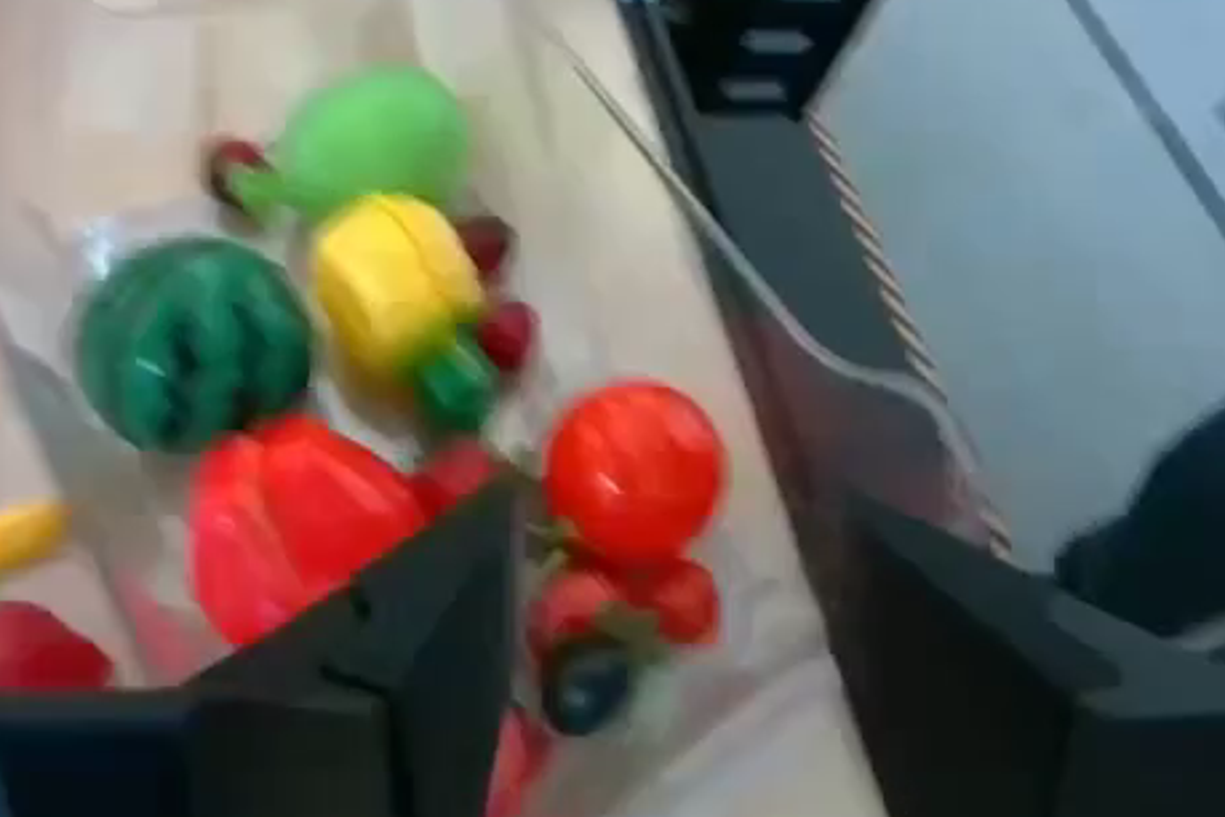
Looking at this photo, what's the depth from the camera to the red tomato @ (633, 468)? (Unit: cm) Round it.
Roughly 24 centimeters
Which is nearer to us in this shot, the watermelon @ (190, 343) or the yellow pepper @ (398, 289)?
The watermelon
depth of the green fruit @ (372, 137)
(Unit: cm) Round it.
Roughly 28 centimeters
